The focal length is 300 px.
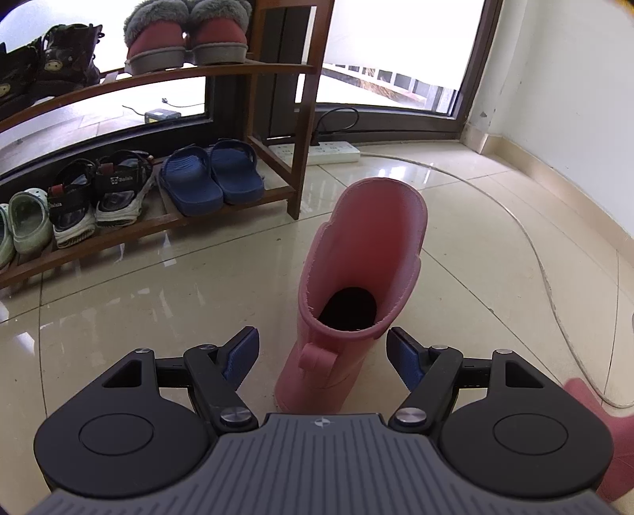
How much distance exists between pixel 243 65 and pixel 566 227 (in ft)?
3.487

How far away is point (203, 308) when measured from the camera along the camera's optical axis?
344mm

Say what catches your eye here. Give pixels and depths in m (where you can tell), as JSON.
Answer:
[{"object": "floor", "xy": [455, 190], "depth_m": 0.751}, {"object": "shoe rack", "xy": [293, 131]}, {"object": "upright pink boot", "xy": [356, 277]}]

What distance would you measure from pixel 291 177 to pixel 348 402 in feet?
1.161

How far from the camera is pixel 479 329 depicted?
1.297 ft

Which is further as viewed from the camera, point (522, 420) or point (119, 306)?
point (119, 306)

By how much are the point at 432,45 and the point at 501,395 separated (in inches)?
43.68

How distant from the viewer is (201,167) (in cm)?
44.8

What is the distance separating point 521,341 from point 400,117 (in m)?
0.802

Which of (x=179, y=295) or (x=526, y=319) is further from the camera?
(x=526, y=319)

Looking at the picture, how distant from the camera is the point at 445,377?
76 millimetres

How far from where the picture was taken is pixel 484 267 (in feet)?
1.680

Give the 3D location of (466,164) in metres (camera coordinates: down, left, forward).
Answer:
(-0.354, -0.524, 0.954)

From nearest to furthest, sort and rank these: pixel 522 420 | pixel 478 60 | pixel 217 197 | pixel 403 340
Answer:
pixel 522 420 → pixel 403 340 → pixel 217 197 → pixel 478 60

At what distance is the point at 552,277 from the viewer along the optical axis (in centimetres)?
53.4

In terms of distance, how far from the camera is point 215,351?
9.6cm

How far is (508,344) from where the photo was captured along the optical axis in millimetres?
380

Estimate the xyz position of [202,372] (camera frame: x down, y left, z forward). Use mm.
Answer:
(33, 36, 78)
